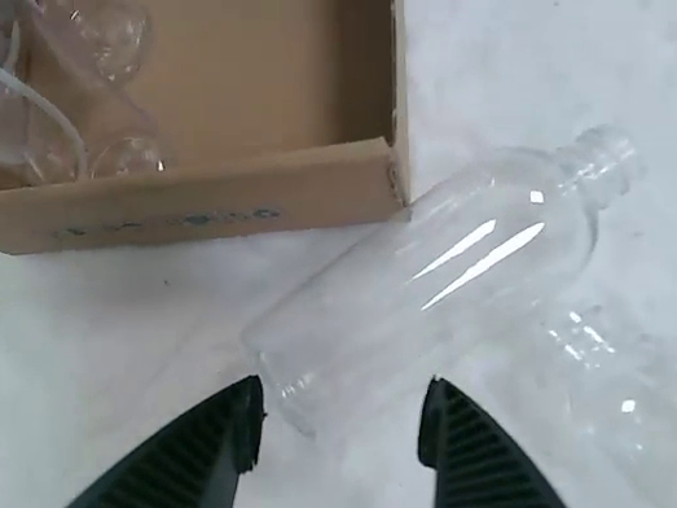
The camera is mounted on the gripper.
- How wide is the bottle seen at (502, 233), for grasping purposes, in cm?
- approximately 4.5 centimetres
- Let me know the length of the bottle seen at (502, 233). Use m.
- approximately 0.135 metres
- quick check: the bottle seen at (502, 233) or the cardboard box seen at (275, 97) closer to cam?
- the bottle
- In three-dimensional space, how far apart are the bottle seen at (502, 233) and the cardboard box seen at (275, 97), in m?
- approximately 0.093 metres
